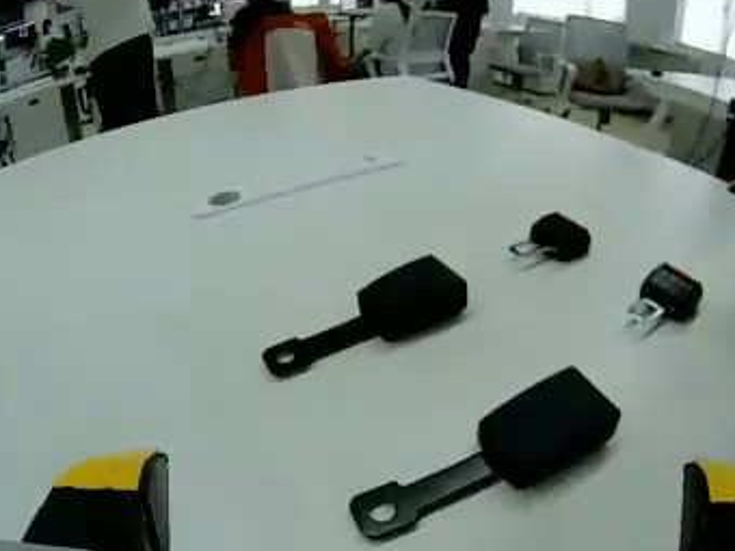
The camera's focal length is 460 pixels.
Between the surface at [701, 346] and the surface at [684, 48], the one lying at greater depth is the surface at [684, 48].
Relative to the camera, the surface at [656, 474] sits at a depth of 8.7 inches.
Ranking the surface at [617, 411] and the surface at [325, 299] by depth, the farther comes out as the surface at [325, 299].
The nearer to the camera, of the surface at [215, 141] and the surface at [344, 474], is the surface at [344, 474].
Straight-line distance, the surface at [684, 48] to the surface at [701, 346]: 198.8 inches.
